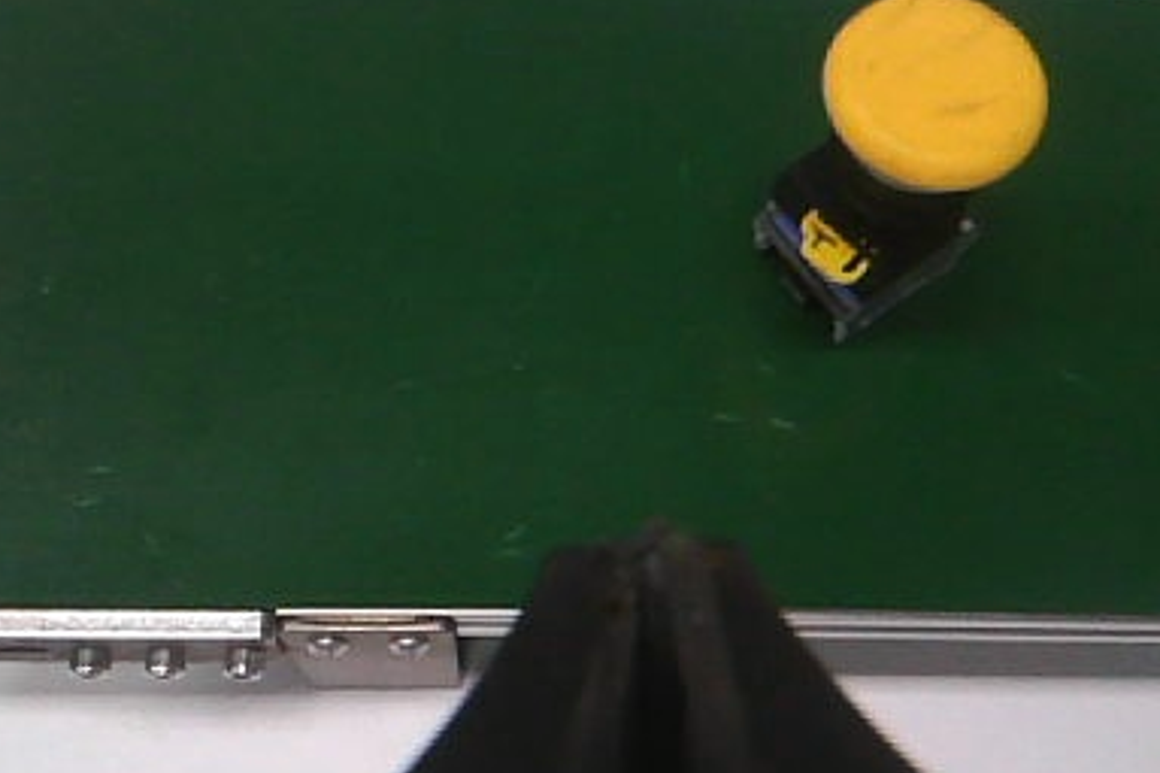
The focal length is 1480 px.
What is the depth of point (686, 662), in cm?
9.8
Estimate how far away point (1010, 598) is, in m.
0.292
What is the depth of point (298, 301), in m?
0.307
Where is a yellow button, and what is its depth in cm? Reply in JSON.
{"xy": [937, 83], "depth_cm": 25.0}
